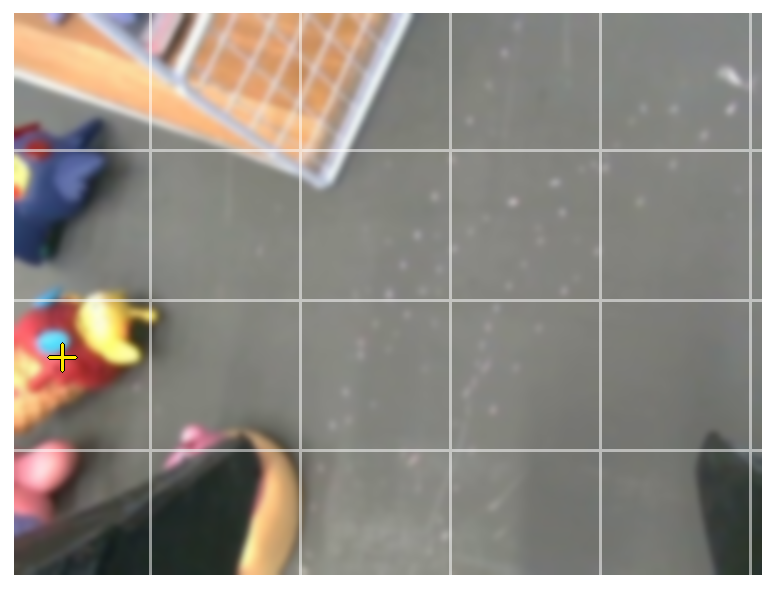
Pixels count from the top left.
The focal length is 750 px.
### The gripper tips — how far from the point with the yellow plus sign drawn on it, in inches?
approx. 8.3 in

